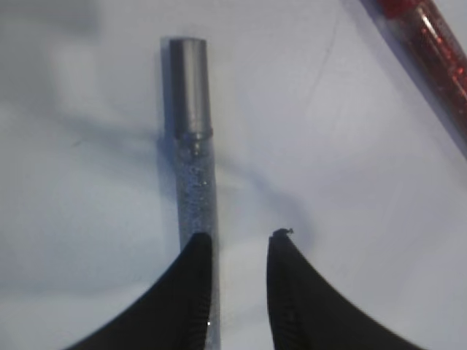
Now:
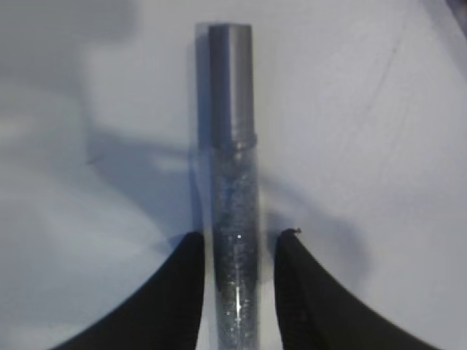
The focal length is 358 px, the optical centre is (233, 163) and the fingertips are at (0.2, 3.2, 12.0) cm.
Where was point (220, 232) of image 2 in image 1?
[181, 209]
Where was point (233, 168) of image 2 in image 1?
[191, 155]
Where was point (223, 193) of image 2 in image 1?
[184, 175]
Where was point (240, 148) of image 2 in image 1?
[198, 138]
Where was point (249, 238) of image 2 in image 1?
[205, 216]
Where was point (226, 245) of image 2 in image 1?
[186, 221]
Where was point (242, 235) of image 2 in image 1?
[199, 212]
